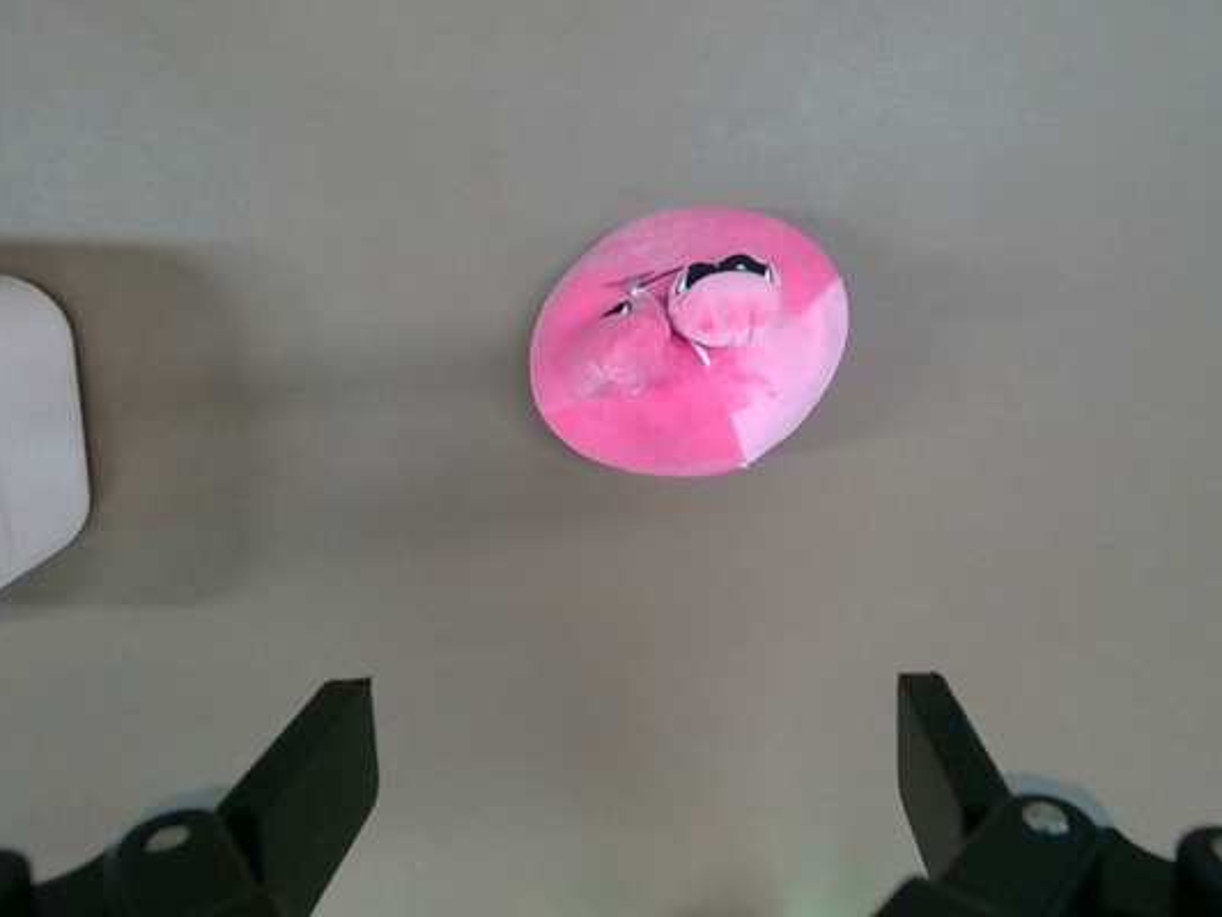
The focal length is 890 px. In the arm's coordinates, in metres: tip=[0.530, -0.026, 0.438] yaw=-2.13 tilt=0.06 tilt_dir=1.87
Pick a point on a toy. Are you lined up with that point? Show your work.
Toy: pixel (694, 373)
Where the gripper would land: (693, 392)
Offset right in the picture ≈ 0.001 m
Offset up in the picture ≈ 0.010 m
Picture right, in the arm's axes = (cos(yaw), sin(yaw)) = (cos(-2.13), sin(-2.13)) = (-0.531, -0.848)
Picture up, in the arm's axes = (-sin(yaw), cos(yaw)) = (0.848, -0.531)
Move = offset right × picture right + offset up × picture up = 0.001 × (-0.531, -0.848) + 0.010 × (0.848, -0.531) = (0.008, -0.006) m
New position = tip + move = (0.530, -0.026) + (0.008, -0.006) = (0.538, -0.032) m
Length of the move = √(0.008² + (-0.006)²) = 0.010 m
Lined up (within 0.02 m)? 0.010 < 0.02, so yes
